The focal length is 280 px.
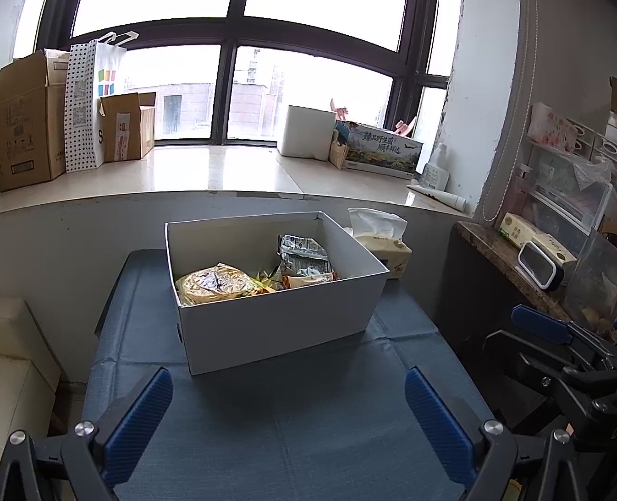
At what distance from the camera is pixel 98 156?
618 mm

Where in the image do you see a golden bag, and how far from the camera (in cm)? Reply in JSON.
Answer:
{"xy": [216, 283], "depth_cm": 34.2}

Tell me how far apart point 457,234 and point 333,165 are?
0.45 meters

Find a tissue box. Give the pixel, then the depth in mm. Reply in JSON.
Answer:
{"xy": [382, 243], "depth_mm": 565}

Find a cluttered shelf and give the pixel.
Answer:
[561,225]

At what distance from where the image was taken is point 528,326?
0.559 ft

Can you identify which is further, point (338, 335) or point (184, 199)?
point (184, 199)

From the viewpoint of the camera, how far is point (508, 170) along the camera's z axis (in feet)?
2.21

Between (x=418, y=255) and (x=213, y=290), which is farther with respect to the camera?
(x=418, y=255)

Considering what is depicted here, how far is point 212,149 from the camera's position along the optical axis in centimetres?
88.2

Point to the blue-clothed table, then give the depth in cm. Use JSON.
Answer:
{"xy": [296, 449], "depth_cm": 25.5}

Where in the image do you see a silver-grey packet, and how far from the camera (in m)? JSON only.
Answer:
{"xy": [303, 254], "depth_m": 0.432}

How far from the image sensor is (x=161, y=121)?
0.88 m

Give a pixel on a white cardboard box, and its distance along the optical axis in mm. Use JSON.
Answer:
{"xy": [291, 330], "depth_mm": 353}

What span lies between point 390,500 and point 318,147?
939 mm

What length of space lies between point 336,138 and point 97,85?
772 mm

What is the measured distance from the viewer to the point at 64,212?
42.7 centimetres

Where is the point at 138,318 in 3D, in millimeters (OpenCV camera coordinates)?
(-263, 100, 370)

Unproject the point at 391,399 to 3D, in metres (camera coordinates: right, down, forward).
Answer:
(0.118, 0.200, 0.335)

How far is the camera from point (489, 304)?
1.08 metres

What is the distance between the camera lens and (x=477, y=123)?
0.71 metres

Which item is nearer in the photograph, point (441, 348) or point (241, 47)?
point (441, 348)

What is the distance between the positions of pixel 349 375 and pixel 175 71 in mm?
1091
